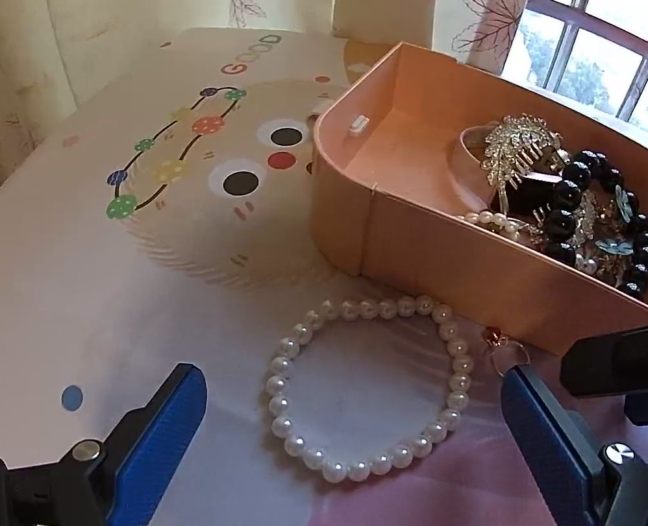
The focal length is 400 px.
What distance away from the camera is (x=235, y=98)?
24.8 centimetres

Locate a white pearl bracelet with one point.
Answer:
(368, 395)

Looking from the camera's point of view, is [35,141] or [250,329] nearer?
[250,329]

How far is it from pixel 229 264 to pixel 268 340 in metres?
0.040

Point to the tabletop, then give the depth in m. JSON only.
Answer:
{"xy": [26, 288], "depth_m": 0.153}

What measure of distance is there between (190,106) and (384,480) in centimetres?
24.2

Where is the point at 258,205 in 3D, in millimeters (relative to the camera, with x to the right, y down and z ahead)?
(-31, -27, 187)

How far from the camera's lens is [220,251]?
17.0 cm

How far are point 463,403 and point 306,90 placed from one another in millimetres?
219

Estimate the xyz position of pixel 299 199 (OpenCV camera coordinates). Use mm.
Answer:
(-12, -30, 190)

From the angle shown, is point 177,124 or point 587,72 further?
point 587,72

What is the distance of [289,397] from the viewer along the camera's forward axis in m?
0.132

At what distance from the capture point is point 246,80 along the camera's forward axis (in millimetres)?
263

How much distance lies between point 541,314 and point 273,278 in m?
0.106

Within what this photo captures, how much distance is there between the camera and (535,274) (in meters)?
0.118

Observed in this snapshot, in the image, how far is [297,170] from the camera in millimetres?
203

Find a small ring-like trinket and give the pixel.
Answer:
[506, 346]

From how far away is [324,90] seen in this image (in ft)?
0.839

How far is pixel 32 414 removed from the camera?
119mm

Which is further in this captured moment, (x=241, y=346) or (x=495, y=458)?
(x=241, y=346)
